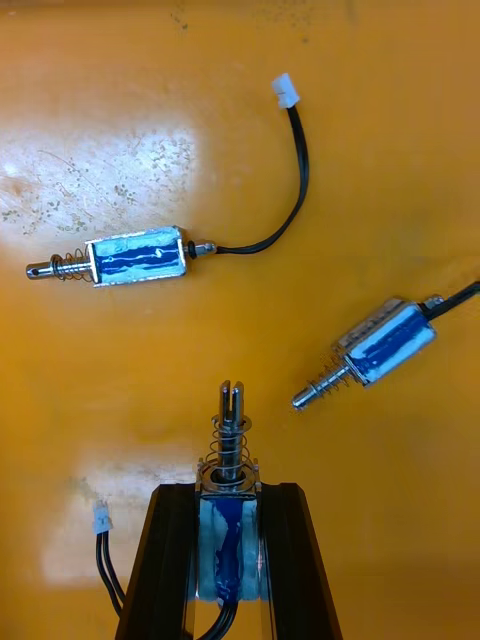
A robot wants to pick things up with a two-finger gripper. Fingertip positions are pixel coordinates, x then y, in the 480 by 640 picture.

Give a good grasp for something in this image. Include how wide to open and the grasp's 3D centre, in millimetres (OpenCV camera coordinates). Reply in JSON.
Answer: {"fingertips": [[111, 201], [135, 313]], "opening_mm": 38, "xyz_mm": [-36, -17, 133]}

